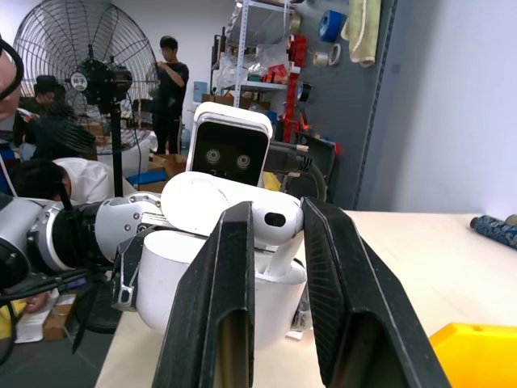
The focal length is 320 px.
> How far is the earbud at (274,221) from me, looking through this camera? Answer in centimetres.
~9.7 centimetres
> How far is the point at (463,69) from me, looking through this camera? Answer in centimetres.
~88.0 centimetres
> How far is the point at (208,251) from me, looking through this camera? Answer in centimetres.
~7.0 centimetres
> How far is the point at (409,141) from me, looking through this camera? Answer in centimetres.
~106.0 centimetres
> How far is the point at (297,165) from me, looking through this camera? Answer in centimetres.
~21.7 centimetres
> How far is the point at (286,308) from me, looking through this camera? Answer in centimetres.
~11.2 centimetres
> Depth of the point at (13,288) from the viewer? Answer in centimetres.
~26.7 centimetres
